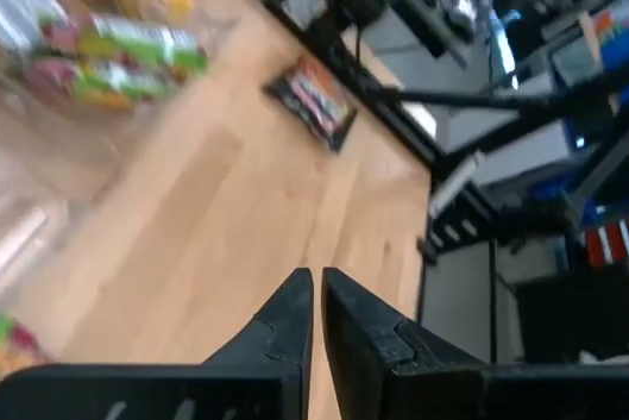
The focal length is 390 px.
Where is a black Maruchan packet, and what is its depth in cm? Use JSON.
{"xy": [307, 89], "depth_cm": 61.7}
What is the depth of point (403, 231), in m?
0.675
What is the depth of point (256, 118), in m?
0.546
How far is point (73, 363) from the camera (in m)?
0.311
